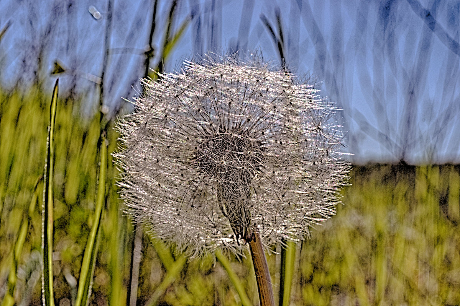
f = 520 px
Measured from the camera, the dandelion seed is 97 mm away.
Measured from the camera, the point at (30, 64) sits behind the point at (174, 79) by 37 mm.
The straight-line distance between the point at (30, 64) and the dandelion seed at (229, 157) is 75 mm.
The estimated depth of the point at (44, 91) from the camera is 142 mm.
Measured from the camera, the point at (257, 93) is 102 mm away.
Going straight from the point at (174, 79) to the point at (44, 91) covers 54 mm.
